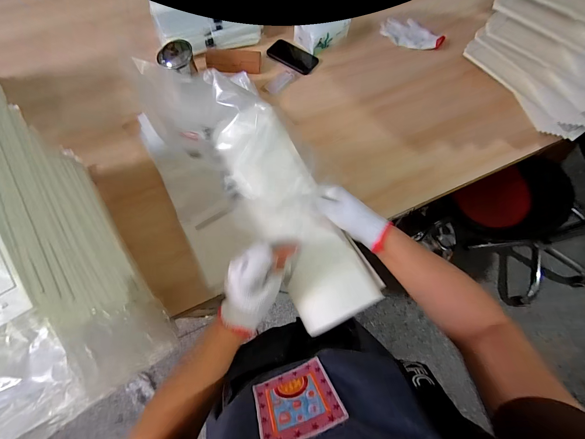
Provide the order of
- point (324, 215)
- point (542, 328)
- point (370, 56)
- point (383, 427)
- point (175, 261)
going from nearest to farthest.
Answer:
1. point (383, 427)
2. point (324, 215)
3. point (175, 261)
4. point (370, 56)
5. point (542, 328)

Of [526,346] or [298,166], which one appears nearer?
[526,346]

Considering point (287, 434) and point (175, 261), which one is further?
point (175, 261)

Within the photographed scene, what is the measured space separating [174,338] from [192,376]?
7.35 inches

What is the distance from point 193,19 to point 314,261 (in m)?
0.794

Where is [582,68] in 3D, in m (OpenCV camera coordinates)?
(0.617, -0.321, 0.563)

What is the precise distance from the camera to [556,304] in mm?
1460

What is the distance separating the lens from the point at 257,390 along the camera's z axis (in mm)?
293

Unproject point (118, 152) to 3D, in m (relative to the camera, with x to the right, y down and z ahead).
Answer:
(-0.447, -0.172, 0.681)

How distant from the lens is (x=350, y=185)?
65.9 centimetres

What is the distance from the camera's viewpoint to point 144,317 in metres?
0.440

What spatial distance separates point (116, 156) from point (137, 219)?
0.182 metres

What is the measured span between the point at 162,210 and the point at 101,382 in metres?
0.446

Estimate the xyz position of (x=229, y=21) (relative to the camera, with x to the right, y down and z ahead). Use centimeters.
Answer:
(-18.5, -57.9, 77.2)

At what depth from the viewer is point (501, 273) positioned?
4.698 feet

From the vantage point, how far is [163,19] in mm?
746

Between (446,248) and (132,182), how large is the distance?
1638mm

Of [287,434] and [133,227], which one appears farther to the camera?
[133,227]

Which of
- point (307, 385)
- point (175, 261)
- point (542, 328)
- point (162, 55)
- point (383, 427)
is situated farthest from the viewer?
point (542, 328)

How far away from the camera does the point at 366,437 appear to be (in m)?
0.222

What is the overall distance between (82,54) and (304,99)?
0.759 meters

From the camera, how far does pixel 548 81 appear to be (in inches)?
24.58

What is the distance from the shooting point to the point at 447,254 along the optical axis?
1600 mm
